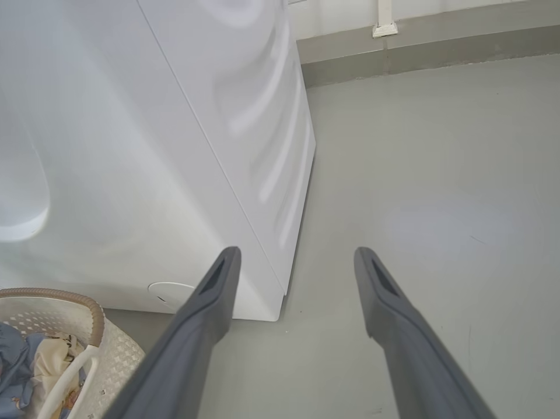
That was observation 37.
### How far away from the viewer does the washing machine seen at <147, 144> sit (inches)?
6.9 inches

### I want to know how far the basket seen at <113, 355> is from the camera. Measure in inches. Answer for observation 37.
12.7 inches

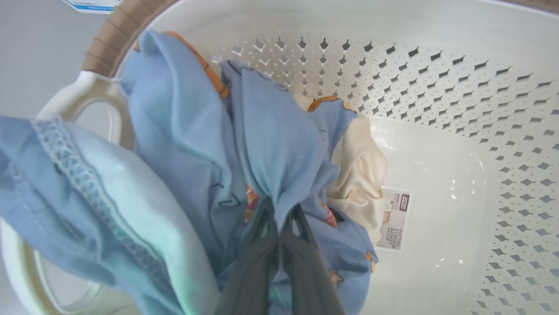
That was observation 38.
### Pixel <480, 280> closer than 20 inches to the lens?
Yes

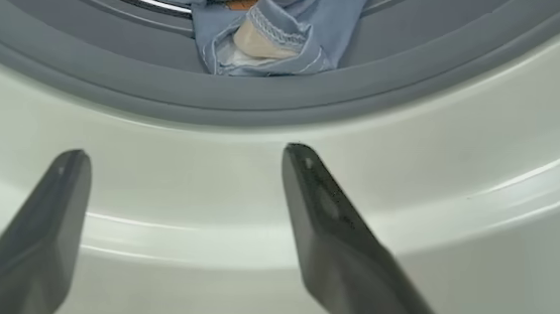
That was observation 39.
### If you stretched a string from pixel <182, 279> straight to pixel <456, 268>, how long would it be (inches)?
5.3 inches

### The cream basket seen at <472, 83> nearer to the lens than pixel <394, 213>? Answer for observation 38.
Yes

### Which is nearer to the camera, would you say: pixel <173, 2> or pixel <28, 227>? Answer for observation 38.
Pixel <28, 227>

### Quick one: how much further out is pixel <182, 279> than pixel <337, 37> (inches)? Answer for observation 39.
2.0 inches

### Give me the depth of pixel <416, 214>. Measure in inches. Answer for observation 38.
8.2 inches

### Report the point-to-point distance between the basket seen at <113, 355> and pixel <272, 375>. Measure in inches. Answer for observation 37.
7.2 inches

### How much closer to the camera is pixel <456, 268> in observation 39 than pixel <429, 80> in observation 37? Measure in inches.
16.7 inches

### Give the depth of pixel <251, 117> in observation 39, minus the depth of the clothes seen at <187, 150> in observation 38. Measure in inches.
4.6 inches

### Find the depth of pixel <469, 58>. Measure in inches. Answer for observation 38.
4.8 inches

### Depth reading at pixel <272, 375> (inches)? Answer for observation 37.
13.7 inches

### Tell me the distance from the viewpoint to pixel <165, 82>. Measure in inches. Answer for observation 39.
7.5 inches

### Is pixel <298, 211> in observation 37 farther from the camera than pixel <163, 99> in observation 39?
Yes

